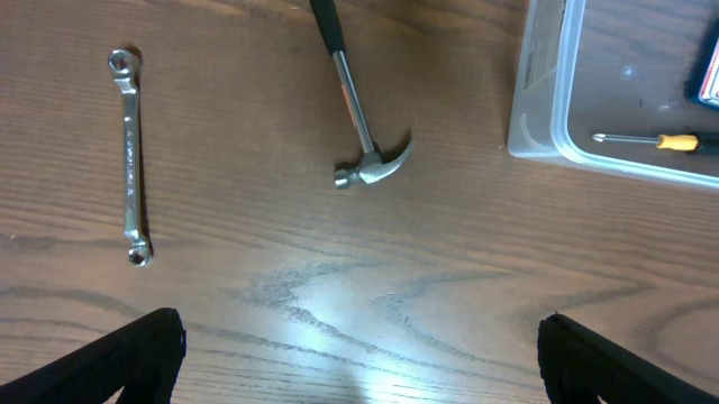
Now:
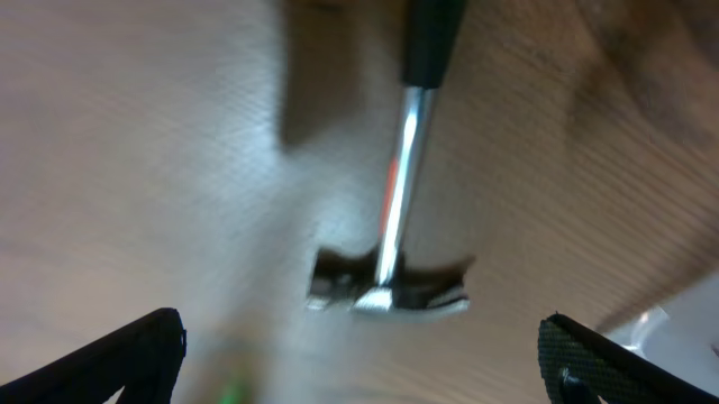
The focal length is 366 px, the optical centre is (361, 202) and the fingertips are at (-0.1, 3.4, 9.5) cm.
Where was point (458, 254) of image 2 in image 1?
[401, 130]
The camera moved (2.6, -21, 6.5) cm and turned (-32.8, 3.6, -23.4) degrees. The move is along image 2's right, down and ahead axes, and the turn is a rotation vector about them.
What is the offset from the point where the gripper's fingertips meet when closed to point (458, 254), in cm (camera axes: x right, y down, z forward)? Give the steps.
In image 1: (401, 130)
Lens distortion: small
With the camera's turn undone = (401, 130) rotated by (32.8, -3.6, 23.4) degrees = (473, -111)
Disparity in y = -111 - 254 = -365 px
Pixels from centre = -111 - 202 = -313 px
Depth = (focal length * move down - pixels from centre * move ahead) / disparity = (366 * (-21) - (-313) * 6.5) / (-365) = (-7686 - (-2034.5)) / (-365) = -5651.5 / (-365) = 15.5 cm
Right of the camera = (x - centre x) * depth / focal length = (458 - 361) * 15.5 / 366 = 4.1 cm
Down from the camera = (y - centre y) * depth / focal length = (254 - 202) * 15.5 / 366 = 2.2 cm
Offset = (right, down, depth) - fingertips = (4.1, 2.2, 15.5) - (-0.1, 3.4, 9.5) = (4.2, -1.2, 6.0) cm
Is that point where the fingertips would close? no
